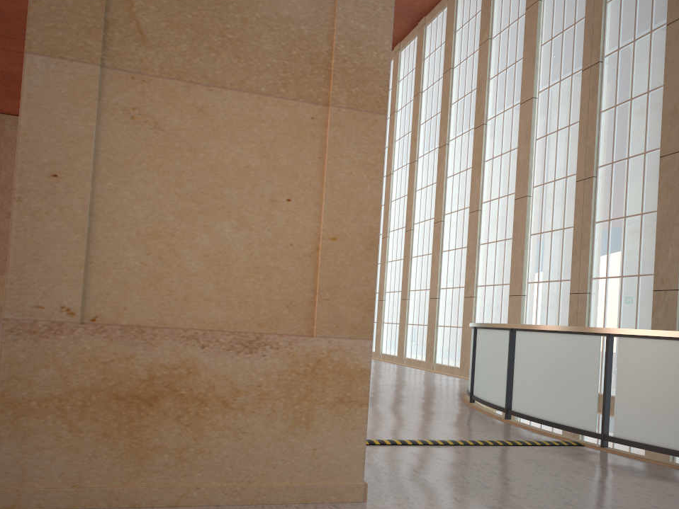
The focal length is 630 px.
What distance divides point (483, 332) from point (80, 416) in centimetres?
952

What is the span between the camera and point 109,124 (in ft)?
16.9

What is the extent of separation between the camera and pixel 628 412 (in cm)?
869

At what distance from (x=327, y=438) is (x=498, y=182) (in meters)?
20.5

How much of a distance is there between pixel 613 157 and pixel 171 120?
639 inches

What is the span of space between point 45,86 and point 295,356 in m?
2.94

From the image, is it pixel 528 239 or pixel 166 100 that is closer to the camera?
pixel 166 100

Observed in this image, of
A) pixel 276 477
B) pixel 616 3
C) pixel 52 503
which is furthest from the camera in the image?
pixel 616 3

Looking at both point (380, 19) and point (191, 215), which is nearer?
point (191, 215)

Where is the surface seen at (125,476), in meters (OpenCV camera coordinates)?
(-1.72, 1.79, 4.92)

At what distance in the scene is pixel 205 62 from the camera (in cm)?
543

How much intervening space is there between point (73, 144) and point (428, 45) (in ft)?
97.3

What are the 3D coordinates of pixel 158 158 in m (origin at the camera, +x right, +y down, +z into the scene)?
(-1.49, -0.78, 5.25)

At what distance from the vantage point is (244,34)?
556 cm

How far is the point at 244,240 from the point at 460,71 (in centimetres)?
2529

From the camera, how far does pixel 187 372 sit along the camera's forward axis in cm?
513

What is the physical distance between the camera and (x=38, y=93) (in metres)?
4.99

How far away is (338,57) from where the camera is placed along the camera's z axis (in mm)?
5769

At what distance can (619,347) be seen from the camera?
8.96 m

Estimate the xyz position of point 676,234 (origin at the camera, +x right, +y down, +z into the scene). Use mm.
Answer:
(8430, -489, 15773)

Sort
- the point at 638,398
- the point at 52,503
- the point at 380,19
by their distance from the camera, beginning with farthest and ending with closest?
the point at 638,398 > the point at 380,19 > the point at 52,503

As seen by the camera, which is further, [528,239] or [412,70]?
[412,70]

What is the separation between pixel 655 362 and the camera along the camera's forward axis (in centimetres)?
845
